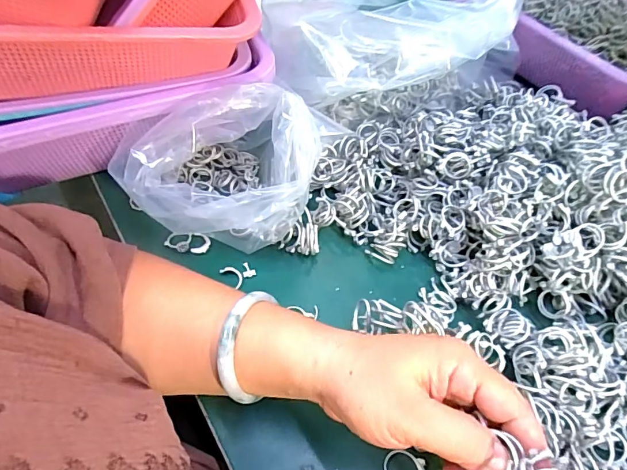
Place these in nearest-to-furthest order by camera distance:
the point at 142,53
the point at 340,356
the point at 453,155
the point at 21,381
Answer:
the point at 21,381 → the point at 340,356 → the point at 142,53 → the point at 453,155

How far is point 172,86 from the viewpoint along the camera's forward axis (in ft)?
1.197

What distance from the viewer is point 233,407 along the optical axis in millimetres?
303

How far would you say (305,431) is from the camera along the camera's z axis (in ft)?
0.981

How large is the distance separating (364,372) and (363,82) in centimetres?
26.9

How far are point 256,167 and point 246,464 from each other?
0.862 ft

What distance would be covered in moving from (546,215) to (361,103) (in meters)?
0.221

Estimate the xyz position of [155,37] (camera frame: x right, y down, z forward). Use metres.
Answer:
(-0.116, -0.145, 0.315)

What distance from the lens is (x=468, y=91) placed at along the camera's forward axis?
1.483 ft

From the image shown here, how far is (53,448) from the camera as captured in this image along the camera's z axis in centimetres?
15.9

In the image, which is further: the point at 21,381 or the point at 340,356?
the point at 340,356

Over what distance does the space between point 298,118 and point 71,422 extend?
25.4 cm

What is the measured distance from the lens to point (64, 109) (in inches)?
13.49

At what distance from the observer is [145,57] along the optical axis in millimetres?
335

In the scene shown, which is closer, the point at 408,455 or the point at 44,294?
the point at 44,294

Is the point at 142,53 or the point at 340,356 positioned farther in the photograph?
the point at 142,53

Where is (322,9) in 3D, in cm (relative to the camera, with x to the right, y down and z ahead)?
(0.8, -18.8, 35.7)

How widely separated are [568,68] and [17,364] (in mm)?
544

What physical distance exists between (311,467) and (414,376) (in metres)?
0.124

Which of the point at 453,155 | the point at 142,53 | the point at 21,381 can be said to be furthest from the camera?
the point at 453,155

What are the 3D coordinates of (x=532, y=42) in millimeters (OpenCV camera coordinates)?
(243, -214, 474)

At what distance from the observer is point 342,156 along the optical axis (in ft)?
1.373

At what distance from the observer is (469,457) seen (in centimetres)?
19.4
